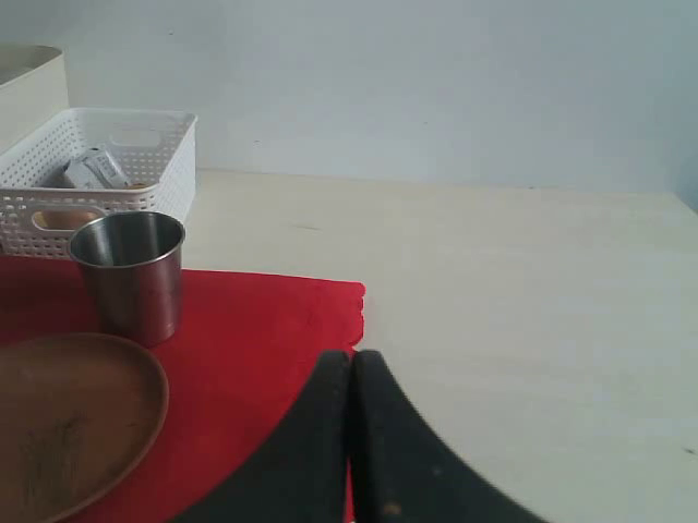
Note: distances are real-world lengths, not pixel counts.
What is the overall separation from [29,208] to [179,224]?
140 millimetres

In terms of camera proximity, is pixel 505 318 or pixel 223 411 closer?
pixel 223 411

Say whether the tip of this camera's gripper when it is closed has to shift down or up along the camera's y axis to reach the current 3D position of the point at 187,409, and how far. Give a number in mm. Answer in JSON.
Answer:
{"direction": "down", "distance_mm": 75}

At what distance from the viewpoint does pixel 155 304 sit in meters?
0.379

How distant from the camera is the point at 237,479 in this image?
7.0 centimetres

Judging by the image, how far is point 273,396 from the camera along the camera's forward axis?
0.360 m

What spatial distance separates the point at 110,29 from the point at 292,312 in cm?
42.1

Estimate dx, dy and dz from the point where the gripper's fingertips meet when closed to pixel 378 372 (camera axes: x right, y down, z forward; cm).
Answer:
(0.5, -0.8, -1.6)

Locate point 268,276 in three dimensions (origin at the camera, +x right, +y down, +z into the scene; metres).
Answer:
(-0.068, 0.032, 0.466)

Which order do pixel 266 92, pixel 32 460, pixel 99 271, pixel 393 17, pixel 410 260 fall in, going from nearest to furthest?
pixel 32 460 → pixel 99 271 → pixel 410 260 → pixel 393 17 → pixel 266 92

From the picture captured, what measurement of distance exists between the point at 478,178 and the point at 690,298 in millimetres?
277

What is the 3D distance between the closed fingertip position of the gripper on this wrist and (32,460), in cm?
27.3

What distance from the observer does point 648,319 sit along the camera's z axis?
0.469m

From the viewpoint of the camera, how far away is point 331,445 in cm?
7.9

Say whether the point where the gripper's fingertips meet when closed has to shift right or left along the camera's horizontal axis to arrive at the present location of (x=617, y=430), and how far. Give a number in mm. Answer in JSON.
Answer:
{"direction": "right", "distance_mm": 179}

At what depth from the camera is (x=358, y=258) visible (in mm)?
535

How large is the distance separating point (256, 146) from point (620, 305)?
0.449 metres

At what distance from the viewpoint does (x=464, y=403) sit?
37.6 centimetres

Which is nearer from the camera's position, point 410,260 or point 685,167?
point 410,260

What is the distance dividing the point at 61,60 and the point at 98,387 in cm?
39.9

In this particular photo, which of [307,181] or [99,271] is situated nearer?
[99,271]

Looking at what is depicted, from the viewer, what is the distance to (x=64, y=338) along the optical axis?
0.381 meters

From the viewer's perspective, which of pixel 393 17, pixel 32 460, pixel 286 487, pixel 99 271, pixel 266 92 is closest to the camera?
pixel 286 487

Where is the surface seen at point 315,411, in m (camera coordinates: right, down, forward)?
(-0.005, 0.028, 0.089)

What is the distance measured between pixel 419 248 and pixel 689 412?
266mm

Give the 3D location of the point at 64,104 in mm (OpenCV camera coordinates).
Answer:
(-314, -151, 605)

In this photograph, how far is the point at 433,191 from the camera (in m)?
0.679
